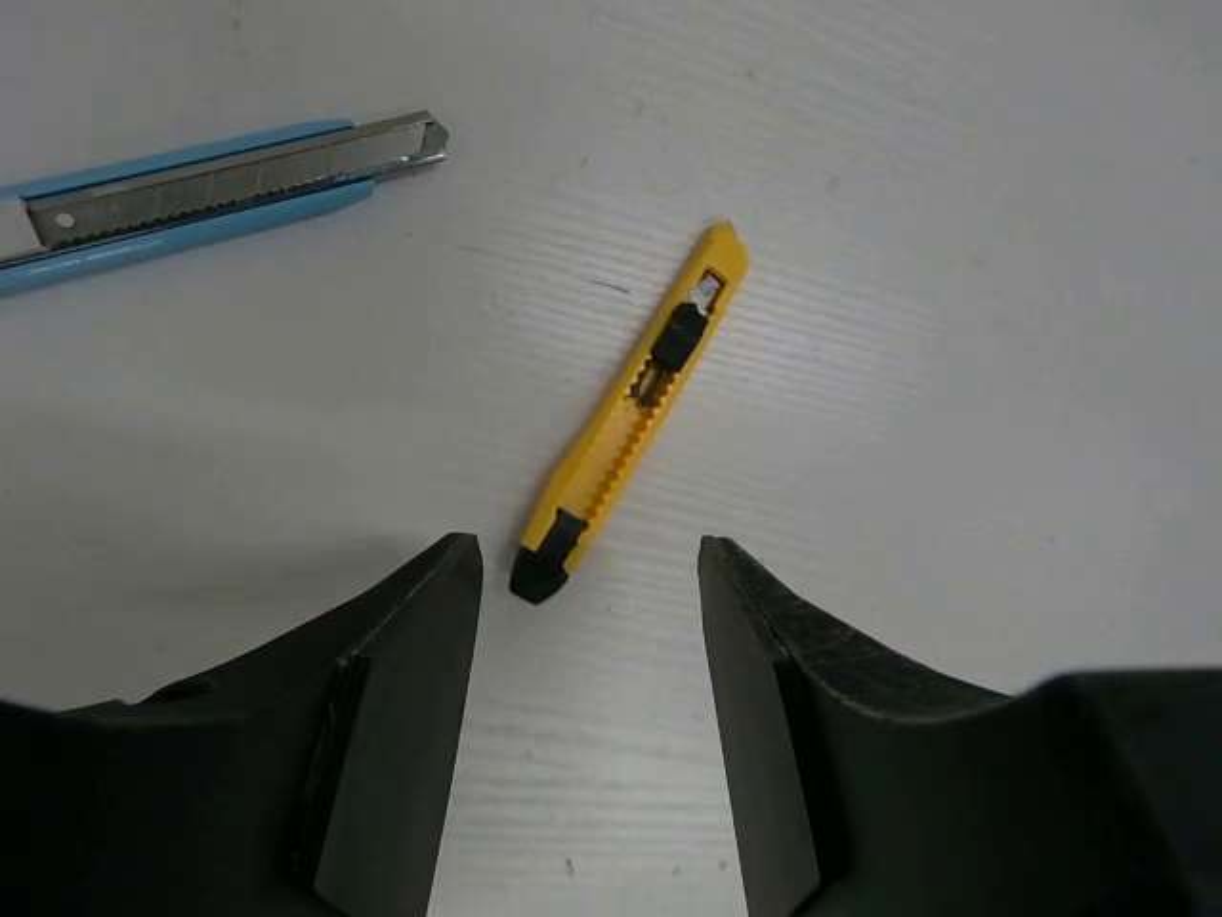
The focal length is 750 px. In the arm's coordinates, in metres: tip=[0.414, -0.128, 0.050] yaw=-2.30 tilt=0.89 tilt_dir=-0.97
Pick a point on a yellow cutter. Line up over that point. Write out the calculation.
Yellow cutter: at (596, 469)
Spot straight below the gripper: (561, 536)
Gap right in the picture ≈ 0.009 m
Gap up in the picture ≈ 0.015 m
Picture right, in the arm's axes = (cos(yaw), sin(yaw)) = (cos(-2.30), sin(-2.30)) = (-0.666, -0.746)
Picture up, in the arm's axes = (-sin(yaw), cos(yaw)) = (0.746, -0.666)
Move = gap right * picture right + gap up * picture up = 0.009 * (-0.666, -0.746) + 0.015 * (0.746, -0.666) = (0.005, -0.017) m
Target = tip + move = (0.414, -0.128) + (0.005, -0.017) = (0.419, -0.145) m
Length of the move = sqrt(0.005^2 + (-0.017)^2) = 0.018 m
Lined up already (within 0.02 m)? 0.018 < 0.02, so yes
